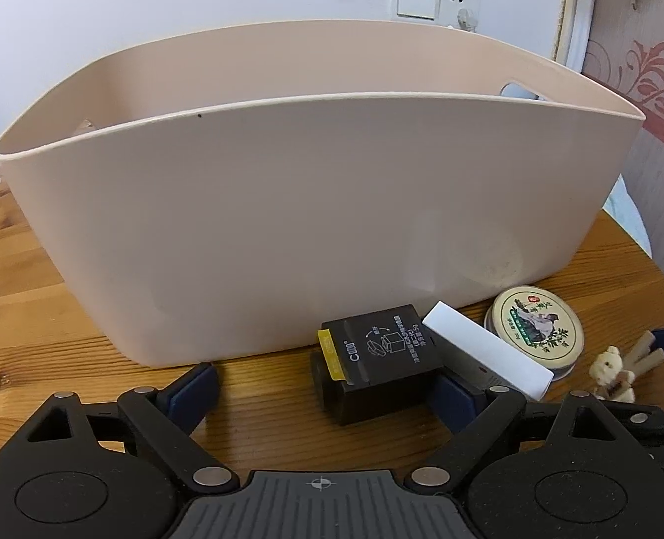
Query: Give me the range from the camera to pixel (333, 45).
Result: 0.247 metres from the camera.
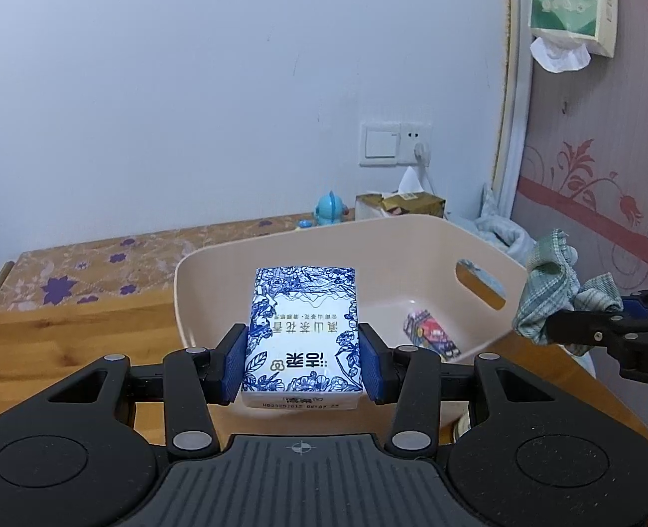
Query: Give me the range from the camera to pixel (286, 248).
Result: 0.370 metres from the camera.
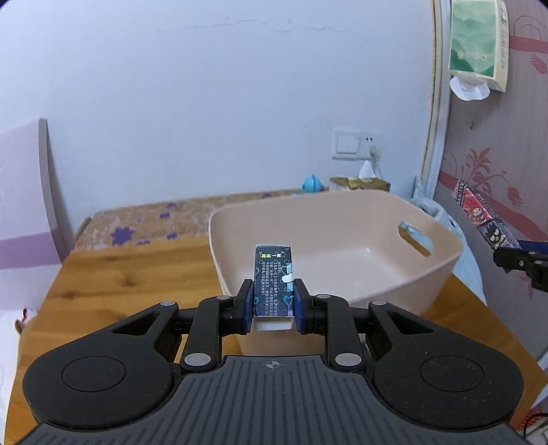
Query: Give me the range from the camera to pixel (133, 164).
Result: 0.566 metres from the camera.
